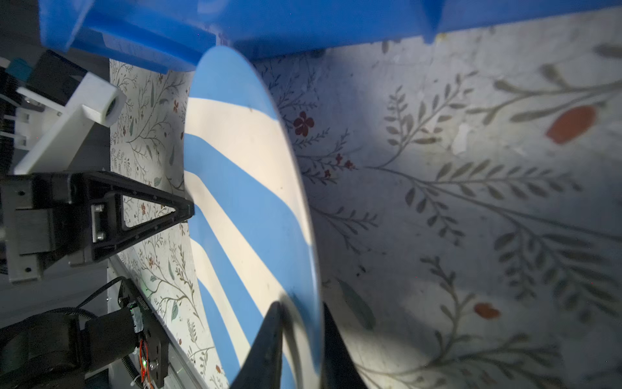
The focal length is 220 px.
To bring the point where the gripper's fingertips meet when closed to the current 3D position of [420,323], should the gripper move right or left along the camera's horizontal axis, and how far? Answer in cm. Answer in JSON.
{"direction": "right", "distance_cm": 5.1}

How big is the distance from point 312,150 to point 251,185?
3.9 cm

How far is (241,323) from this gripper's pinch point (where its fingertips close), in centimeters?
6.7

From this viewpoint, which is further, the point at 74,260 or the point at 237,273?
the point at 74,260

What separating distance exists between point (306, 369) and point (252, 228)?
0.220 ft

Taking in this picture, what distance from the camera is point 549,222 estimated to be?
0.066 meters

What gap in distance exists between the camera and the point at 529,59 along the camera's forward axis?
68 mm

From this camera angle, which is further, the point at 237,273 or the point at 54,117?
the point at 54,117

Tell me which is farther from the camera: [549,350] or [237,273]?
[237,273]

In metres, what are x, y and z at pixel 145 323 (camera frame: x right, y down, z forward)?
(-0.223, 0.181, 0.315)

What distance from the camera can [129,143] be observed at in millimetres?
378

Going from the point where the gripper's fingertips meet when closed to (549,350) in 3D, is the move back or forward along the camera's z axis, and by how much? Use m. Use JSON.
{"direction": "back", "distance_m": 0.027}

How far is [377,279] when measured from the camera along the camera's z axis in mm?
101

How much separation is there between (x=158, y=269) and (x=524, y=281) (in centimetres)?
35.9

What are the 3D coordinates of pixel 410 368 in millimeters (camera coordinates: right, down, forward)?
(47, 71, 93)

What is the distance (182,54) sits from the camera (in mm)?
146

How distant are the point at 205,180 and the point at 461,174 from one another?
167 millimetres

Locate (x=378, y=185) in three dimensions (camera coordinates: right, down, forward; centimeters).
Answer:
(3.6, -0.2, 10.0)

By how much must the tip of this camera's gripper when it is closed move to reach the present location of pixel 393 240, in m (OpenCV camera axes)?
(0.042, -0.029, 0.002)

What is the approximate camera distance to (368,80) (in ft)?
0.332

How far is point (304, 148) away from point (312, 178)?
0.017 meters

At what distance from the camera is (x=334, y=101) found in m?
0.114

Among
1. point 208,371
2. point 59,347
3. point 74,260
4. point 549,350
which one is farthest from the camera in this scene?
point 59,347

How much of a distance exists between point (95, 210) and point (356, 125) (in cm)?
20.1

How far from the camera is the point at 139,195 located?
18.6 cm

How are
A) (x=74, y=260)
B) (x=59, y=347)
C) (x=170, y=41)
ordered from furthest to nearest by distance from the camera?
(x=59, y=347), (x=74, y=260), (x=170, y=41)

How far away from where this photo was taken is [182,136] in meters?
0.236
